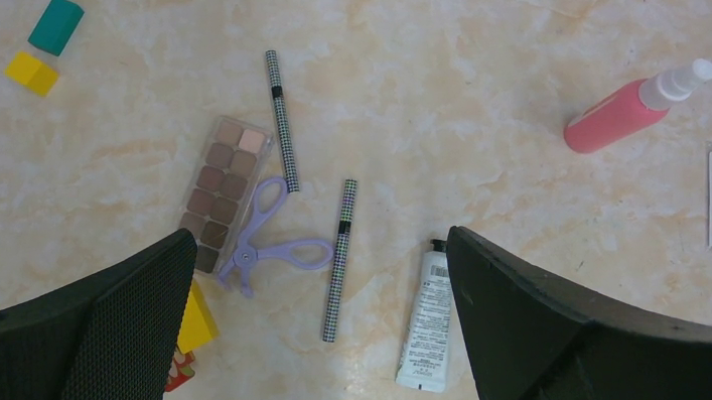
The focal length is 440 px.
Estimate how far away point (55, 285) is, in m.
0.351
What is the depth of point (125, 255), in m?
0.356
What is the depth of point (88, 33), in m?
0.400
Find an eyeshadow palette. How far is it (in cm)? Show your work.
Position in the image: (237, 148)
Opposite edges: (190, 185), (248, 206)
Apparent size = sqrt((248 - 190)^2 + (206 - 185)^2) = 62 px
Physical size ≈ 5.3 cm
Distance from the camera = focal length * physical size / apparent size = 440 * 5.3 / 62 = 37.6 cm
